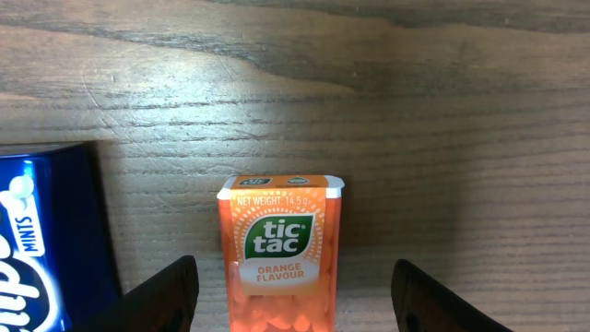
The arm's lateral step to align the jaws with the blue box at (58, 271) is 3 in left.
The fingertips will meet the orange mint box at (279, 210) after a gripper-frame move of 0 in left, 1 in up and 0 in forward.
